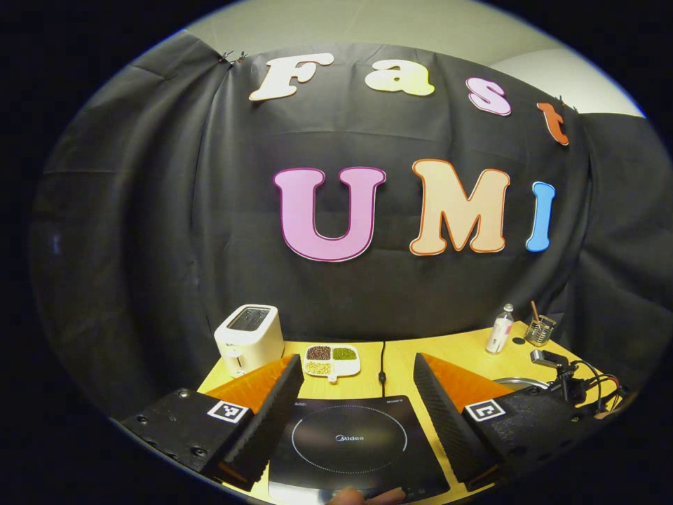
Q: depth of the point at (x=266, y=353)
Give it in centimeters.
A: ~45.8 cm
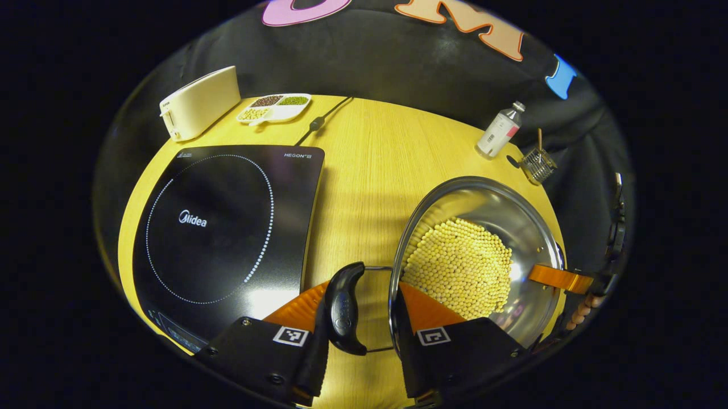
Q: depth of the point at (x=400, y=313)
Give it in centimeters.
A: ~9.6 cm
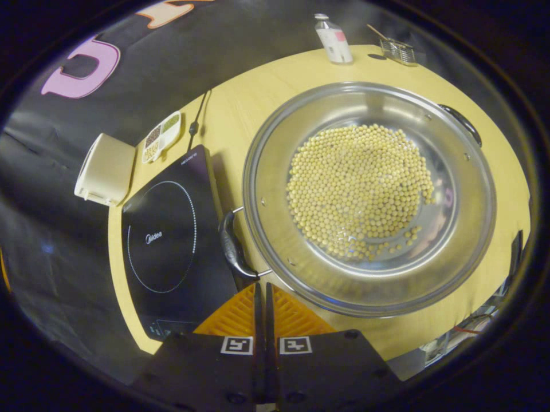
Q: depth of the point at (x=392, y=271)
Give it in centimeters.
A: ~16.4 cm
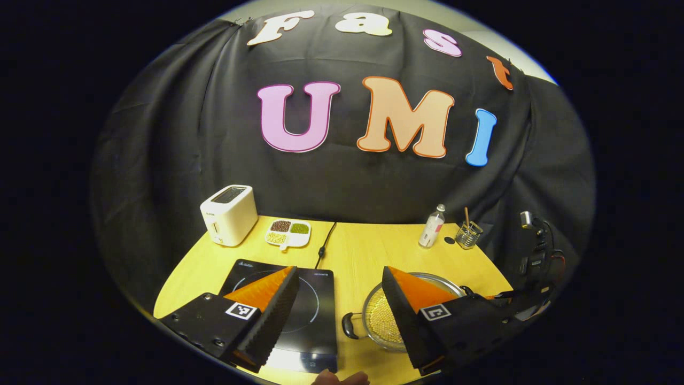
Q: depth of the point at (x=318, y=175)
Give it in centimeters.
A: ~58.9 cm
